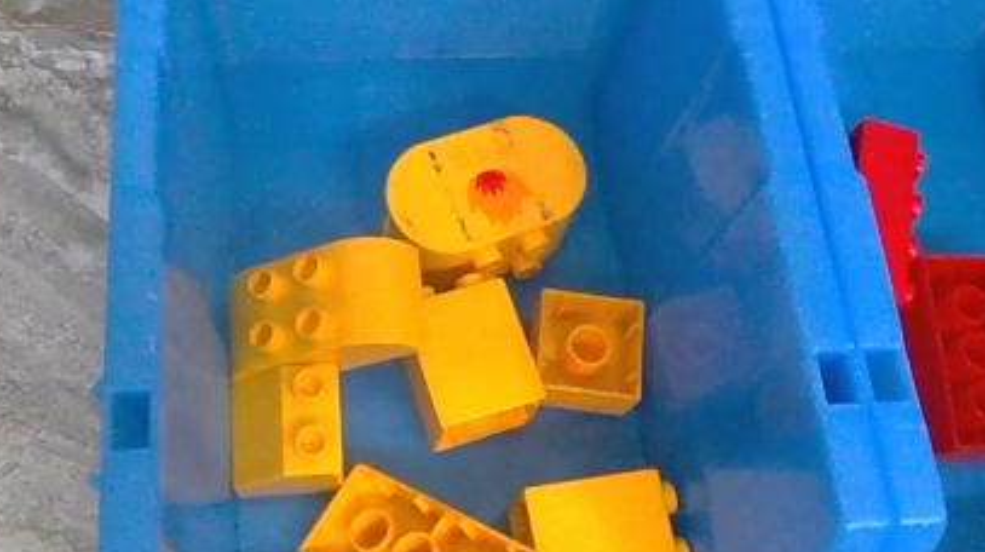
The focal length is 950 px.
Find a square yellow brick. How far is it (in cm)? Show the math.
Position in the image: (586, 332)
Edge pixels: (584, 410), (595, 294)
Size in the image = √((595 − 584)² + (410 − 294)²) = 117 px
Real size ≈ 3.6 cm
Depth = focal length × real size ÷ size in the image = 950 × 3.6 ÷ 117 = 29.2 cm
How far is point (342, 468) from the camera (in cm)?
26.2
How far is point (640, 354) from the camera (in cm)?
28.4
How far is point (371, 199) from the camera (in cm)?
32.0
